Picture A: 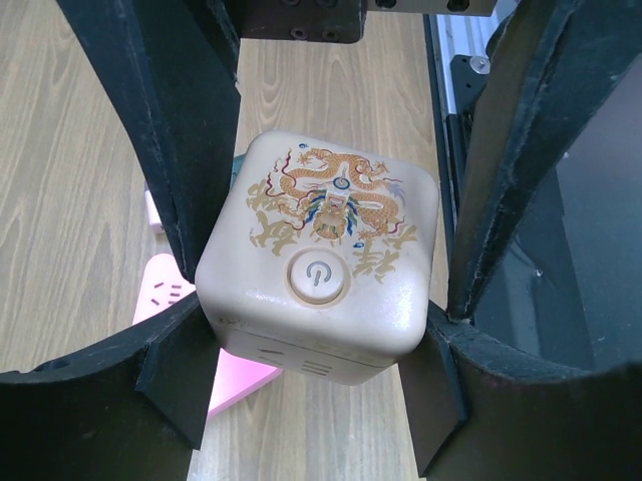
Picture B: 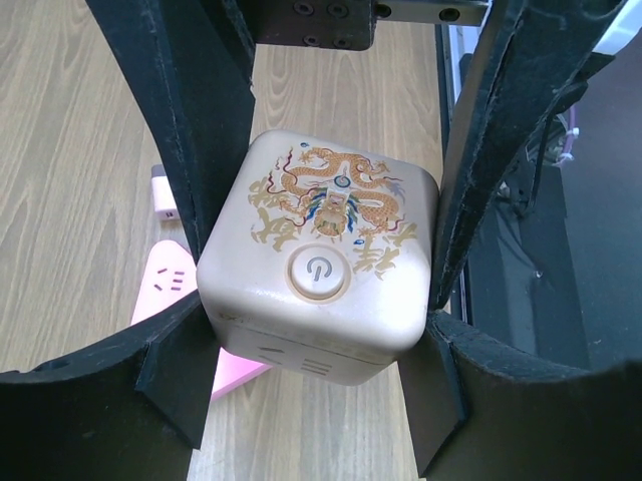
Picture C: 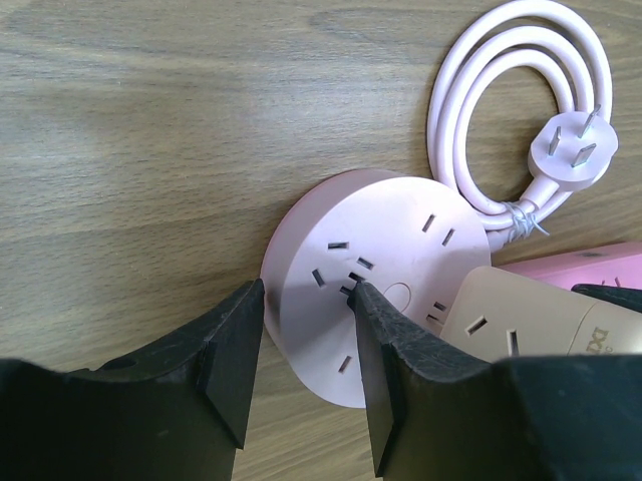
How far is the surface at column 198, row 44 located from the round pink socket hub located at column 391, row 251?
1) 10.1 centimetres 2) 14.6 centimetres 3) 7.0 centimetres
1
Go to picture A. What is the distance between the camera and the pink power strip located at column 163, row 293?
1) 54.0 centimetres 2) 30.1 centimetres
2
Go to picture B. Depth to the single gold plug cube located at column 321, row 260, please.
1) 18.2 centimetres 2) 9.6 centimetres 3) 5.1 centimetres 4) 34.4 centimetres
2
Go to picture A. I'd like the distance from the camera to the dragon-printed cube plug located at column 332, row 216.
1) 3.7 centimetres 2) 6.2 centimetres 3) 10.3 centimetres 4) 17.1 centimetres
3
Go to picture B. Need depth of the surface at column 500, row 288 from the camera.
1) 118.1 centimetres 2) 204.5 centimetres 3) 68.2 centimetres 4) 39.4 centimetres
4
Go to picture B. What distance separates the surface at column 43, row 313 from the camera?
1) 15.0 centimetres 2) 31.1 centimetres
2
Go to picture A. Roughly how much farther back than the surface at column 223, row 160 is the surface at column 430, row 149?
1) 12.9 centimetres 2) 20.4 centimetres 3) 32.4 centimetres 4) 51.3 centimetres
3
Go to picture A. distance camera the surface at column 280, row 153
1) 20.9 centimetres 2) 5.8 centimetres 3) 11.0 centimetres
3
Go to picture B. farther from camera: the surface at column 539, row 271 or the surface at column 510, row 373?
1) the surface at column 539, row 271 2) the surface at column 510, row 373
1
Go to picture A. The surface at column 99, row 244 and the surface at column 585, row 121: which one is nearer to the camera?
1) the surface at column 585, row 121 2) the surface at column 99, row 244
1
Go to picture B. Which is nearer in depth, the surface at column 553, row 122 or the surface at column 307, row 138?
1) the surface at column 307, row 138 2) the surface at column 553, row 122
1
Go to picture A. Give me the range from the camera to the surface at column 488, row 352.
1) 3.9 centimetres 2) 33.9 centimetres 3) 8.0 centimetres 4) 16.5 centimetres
3
